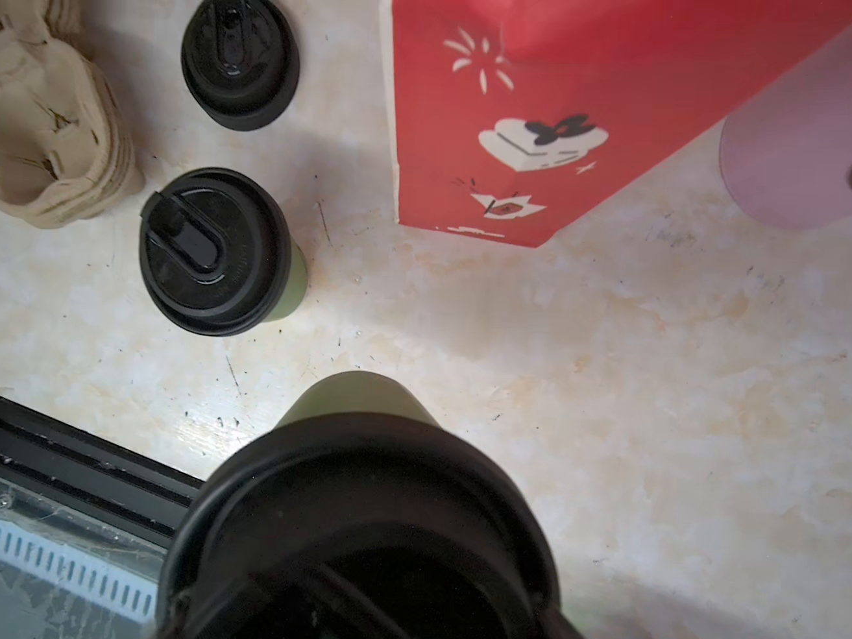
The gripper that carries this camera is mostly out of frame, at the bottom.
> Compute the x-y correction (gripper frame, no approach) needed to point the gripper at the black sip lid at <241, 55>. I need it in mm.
left by 86, up by 136
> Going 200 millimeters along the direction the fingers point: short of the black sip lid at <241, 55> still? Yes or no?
Yes.
